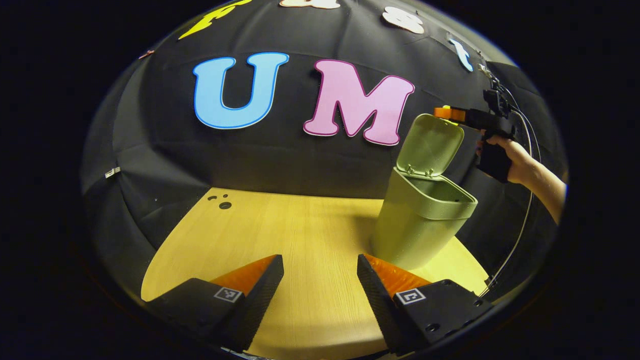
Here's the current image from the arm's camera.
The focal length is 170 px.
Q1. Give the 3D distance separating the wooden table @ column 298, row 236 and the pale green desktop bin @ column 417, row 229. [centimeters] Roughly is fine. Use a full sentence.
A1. As the crow flies, the wooden table @ column 298, row 236 to the pale green desktop bin @ column 417, row 229 is 35 centimetres.

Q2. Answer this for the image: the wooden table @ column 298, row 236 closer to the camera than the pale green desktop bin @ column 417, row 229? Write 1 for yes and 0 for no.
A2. 0

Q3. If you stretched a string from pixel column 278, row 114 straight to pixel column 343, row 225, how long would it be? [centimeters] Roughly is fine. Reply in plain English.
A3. Straight-line distance, pixel column 278, row 114 to pixel column 343, row 225: 47 centimetres.

